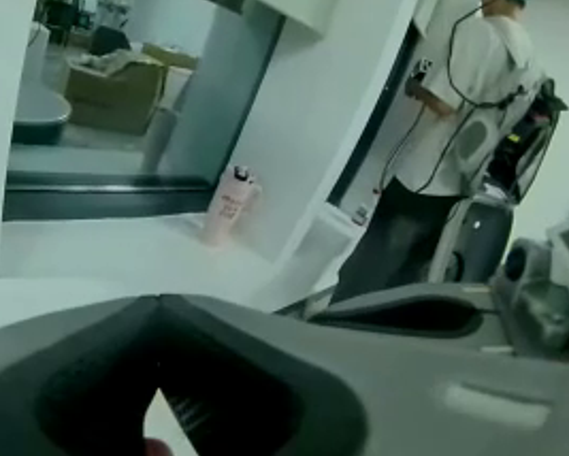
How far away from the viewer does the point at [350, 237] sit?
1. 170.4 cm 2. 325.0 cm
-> 1
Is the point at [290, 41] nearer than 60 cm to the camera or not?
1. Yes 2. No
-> 2
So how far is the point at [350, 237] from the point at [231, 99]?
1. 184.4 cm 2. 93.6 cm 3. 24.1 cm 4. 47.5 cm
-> 2
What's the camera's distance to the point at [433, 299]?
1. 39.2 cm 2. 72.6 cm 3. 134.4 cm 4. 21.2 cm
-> 4
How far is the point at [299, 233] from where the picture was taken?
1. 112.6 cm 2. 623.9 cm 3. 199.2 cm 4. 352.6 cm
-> 1
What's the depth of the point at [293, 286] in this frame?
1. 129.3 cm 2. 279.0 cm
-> 1
